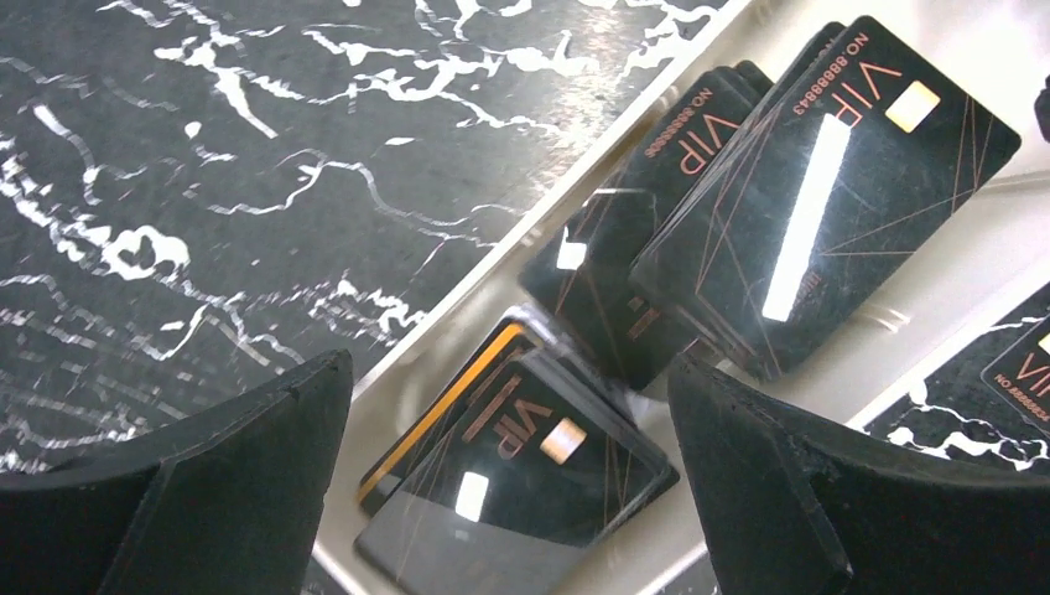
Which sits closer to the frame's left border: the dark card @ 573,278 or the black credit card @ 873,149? The dark card.
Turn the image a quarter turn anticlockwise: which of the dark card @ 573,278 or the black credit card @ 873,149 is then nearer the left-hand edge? The black credit card.
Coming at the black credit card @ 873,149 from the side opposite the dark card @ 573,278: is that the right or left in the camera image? Right.
